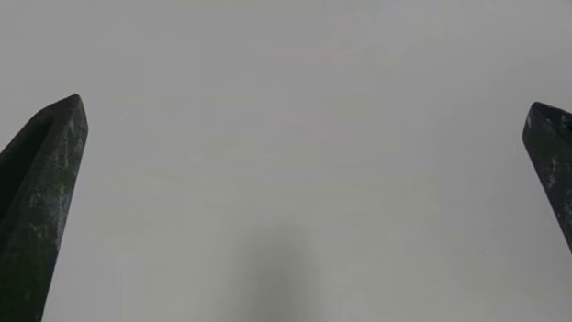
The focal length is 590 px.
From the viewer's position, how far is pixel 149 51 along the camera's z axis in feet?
0.906

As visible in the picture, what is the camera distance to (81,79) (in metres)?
0.269

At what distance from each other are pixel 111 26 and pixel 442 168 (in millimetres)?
169

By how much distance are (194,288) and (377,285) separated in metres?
0.067

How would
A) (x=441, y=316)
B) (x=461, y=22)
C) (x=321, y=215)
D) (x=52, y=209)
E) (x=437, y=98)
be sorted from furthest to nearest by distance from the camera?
(x=461, y=22)
(x=437, y=98)
(x=321, y=215)
(x=441, y=316)
(x=52, y=209)

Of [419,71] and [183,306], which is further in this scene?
[419,71]

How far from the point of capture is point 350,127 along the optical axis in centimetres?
25.3

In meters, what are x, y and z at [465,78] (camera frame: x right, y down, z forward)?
(0.079, -0.037, 0.265)

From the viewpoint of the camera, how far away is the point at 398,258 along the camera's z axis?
8.77 inches

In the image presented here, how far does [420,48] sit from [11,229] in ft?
0.736

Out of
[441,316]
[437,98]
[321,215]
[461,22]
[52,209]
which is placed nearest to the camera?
[52,209]

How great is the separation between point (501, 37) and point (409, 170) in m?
0.087

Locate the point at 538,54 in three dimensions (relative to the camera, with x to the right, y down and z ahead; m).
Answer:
(0.114, -0.048, 0.271)

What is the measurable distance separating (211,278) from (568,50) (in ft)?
0.621

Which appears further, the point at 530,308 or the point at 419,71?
the point at 419,71

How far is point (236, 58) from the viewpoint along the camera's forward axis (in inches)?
10.75

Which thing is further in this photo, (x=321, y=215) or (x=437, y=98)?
(x=437, y=98)

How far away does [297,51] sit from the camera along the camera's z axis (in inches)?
10.80

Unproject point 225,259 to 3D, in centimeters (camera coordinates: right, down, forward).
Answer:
(-2.3, 3.7, 22.4)

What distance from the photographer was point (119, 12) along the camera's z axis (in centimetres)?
29.0

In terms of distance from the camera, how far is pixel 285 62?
0.271 m

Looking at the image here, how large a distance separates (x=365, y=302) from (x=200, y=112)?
10.7 cm

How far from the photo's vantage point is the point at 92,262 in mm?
224
